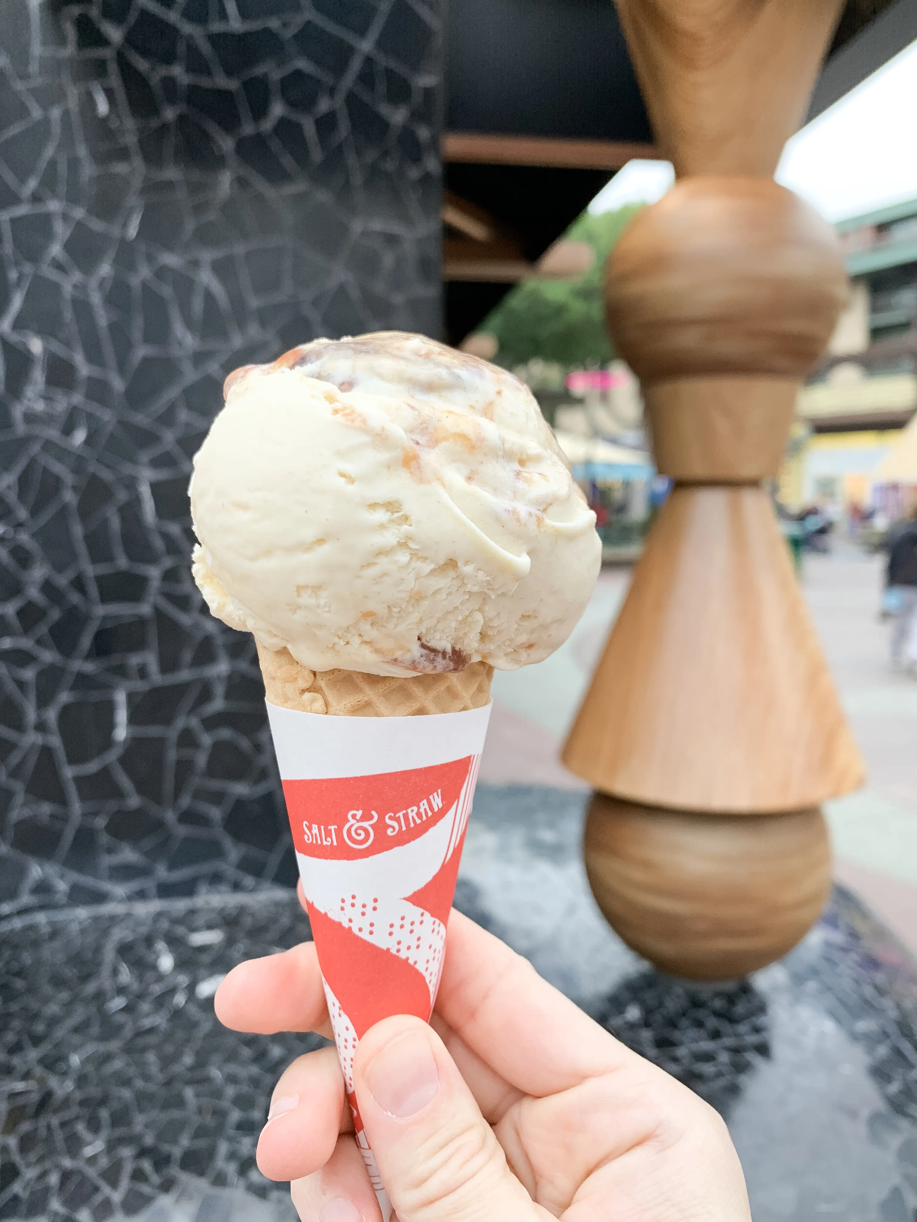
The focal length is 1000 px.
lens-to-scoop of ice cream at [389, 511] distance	7 inches.
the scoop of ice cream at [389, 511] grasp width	3 inches.
